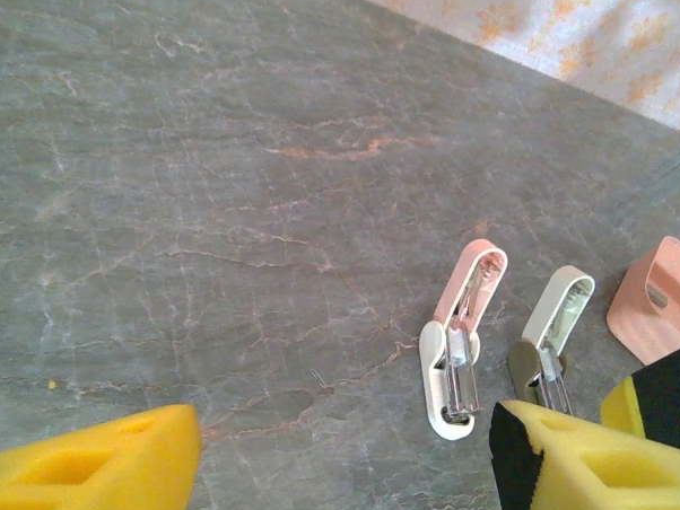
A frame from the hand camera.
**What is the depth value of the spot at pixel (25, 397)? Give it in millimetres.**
182mm

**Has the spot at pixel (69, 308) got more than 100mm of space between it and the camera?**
Yes

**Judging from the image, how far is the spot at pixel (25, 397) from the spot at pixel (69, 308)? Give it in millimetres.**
44mm

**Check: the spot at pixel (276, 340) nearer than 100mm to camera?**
No

